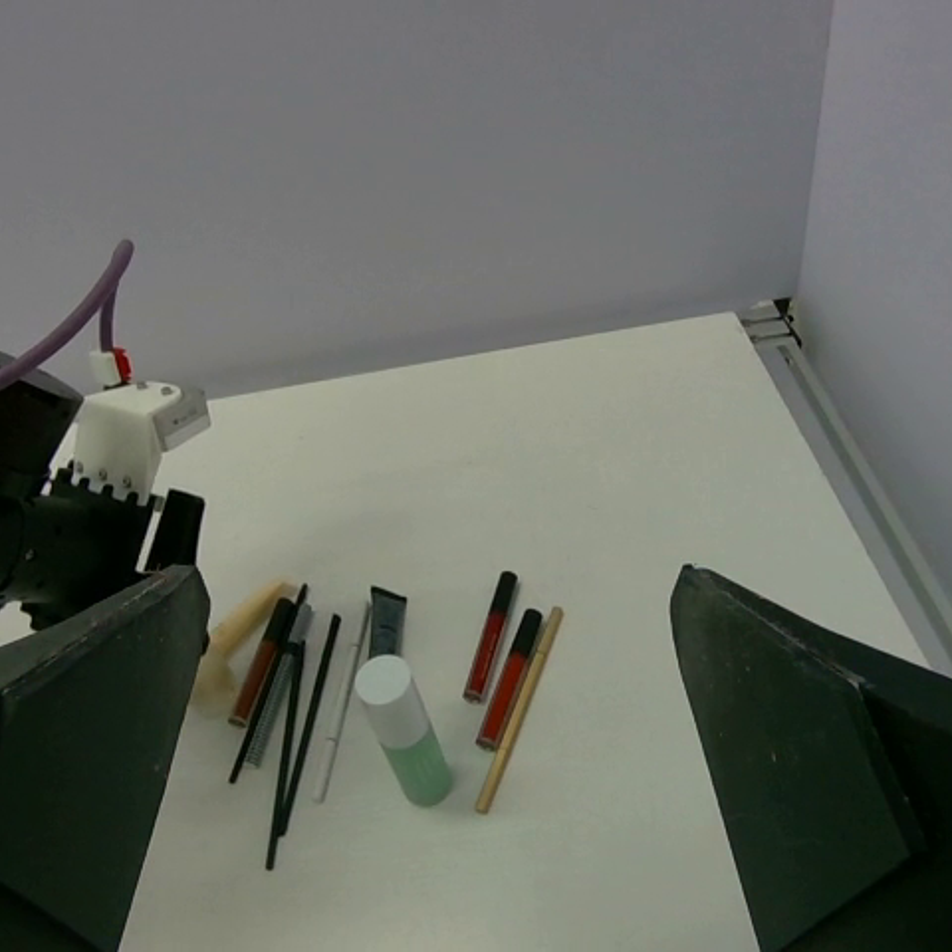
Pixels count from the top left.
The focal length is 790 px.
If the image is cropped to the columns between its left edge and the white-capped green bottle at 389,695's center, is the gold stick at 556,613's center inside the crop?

no

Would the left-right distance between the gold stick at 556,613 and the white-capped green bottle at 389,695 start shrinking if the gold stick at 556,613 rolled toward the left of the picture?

yes

